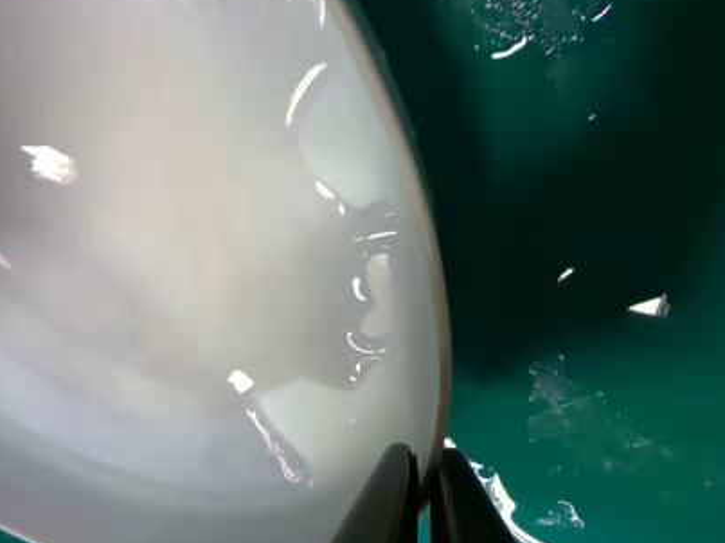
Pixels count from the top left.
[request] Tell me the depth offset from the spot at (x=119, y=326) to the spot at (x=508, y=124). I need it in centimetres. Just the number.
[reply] -5.1
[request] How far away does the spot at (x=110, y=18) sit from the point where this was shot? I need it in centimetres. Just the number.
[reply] 9.3
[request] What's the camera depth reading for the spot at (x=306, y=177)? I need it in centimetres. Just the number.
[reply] 9.5
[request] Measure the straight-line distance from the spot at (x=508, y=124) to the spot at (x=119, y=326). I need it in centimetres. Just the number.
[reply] 9.3
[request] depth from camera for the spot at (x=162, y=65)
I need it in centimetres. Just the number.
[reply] 9.4
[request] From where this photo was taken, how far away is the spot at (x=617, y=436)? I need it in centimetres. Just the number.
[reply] 10.3
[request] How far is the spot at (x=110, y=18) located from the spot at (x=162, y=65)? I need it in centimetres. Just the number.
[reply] 1.0
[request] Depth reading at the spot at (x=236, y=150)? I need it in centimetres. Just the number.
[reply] 9.8
